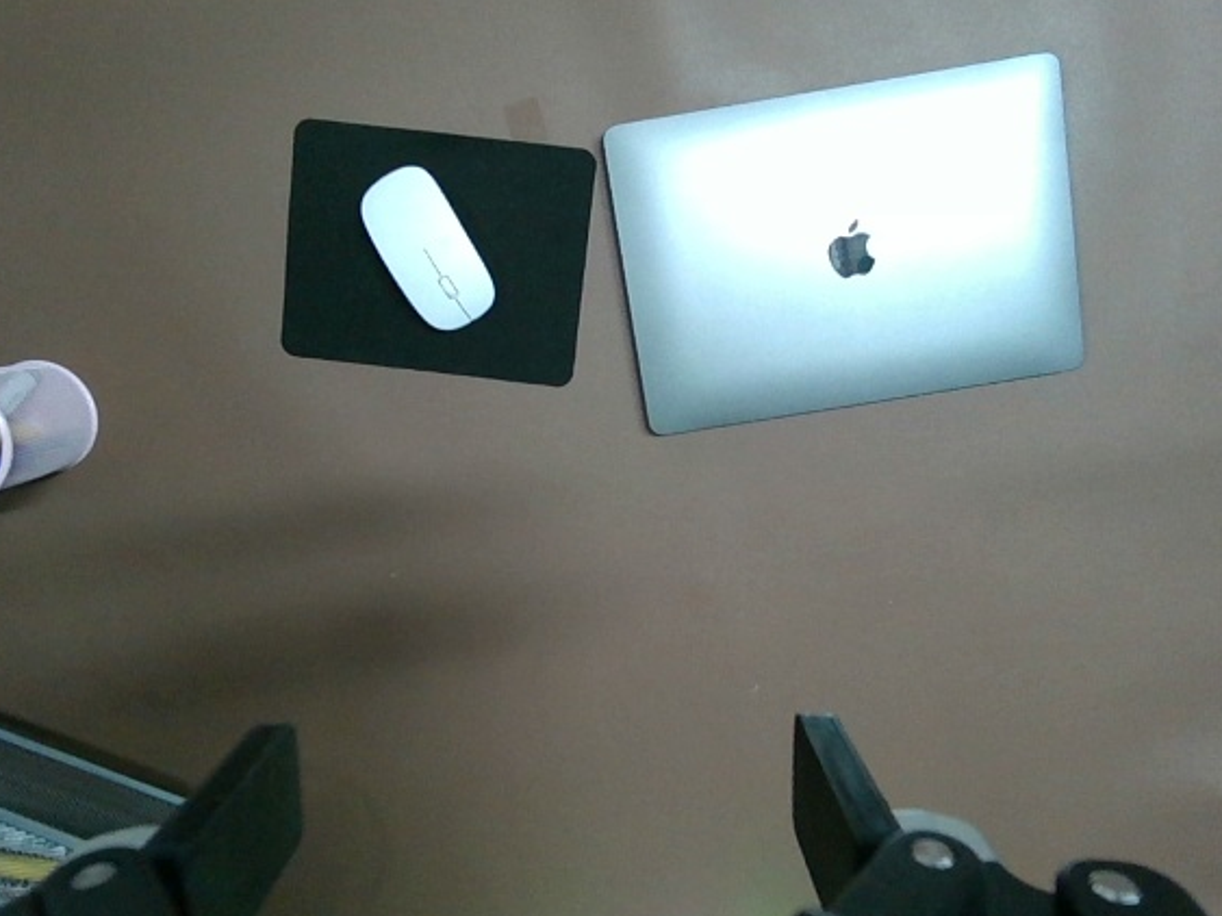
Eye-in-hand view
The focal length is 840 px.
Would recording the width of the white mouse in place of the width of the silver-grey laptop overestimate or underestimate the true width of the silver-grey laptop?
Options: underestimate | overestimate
underestimate
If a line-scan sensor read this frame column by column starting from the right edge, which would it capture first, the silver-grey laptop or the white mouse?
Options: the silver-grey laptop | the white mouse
the silver-grey laptop
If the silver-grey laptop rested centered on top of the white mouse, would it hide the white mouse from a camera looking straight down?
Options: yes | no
yes
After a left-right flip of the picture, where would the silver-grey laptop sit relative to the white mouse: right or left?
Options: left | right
left
